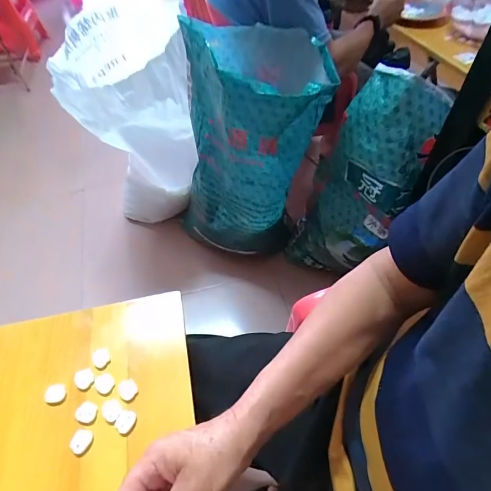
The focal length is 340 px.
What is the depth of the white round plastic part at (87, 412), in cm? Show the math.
Opposite edges: (86, 400), (86, 425)
Physical size ≈ 2.7 cm
Apparent size = 425 - 400 = 25 px
Depth = focal length × physical size / apparent size = 340 × 2.7 / 25 = 36.7 cm
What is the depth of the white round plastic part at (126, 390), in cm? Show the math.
Opposite edges: (128, 379), (128, 402)
Physical size ≈ 2.7 cm
Apparent size = 402 - 379 = 23 px
Depth = focal length × physical size / apparent size = 340 × 2.7 / 23 = 39.9 cm
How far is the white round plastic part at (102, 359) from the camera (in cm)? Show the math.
Opposite edges: (100, 348), (100, 370)
Physical size ≈ 2.8 cm
Apparent size = 370 - 348 = 22 px
Depth = focal length × physical size / apparent size = 340 × 2.8 / 22 = 43.3 cm
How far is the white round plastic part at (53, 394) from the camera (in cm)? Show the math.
Opposite edges: (44, 394), (66, 394)
Physical size ≈ 2.6 cm
Apparent size = 66 - 44 = 22 px
Depth = focal length × physical size / apparent size = 340 × 2.6 / 22 = 40.2 cm
